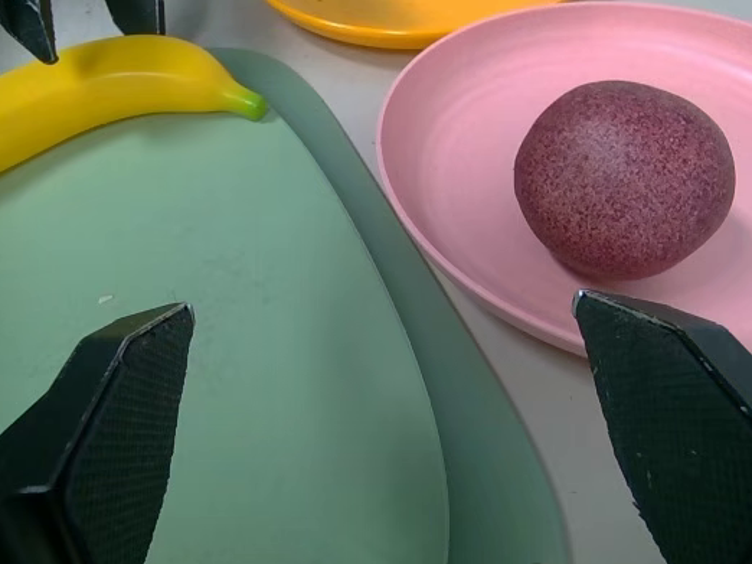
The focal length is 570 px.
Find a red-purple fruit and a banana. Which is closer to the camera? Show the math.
Red-purple fruit: at (623, 178), depth ≈ 15.8 cm
Banana: at (101, 82), depth ≈ 23.9 cm
Compare the depths: 15.8 < 23.9
Answer: red-purple fruit
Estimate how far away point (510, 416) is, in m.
0.169
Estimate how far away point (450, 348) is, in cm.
18.4
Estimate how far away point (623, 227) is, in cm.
15.9
